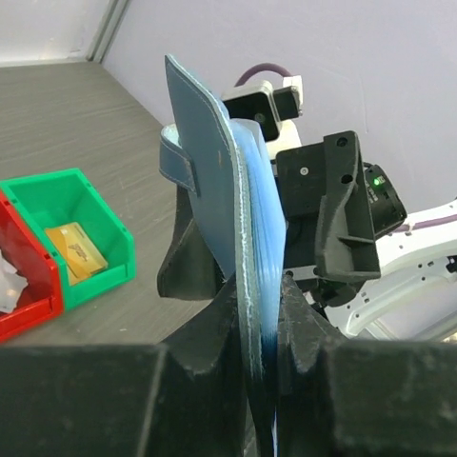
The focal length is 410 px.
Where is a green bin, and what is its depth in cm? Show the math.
Position in the image: (54, 199)
Opposite edges: (45, 174), (108, 291)
Apparent size = √((108 - 45)² + (291 - 174)²) = 133 px
Actual size ≈ 18.5 cm
Distance = focal length × actual size / apparent size = 410 × 18.5 / 133 = 57.0 cm
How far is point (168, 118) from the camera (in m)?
0.967
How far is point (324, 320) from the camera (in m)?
0.097
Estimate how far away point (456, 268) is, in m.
0.534
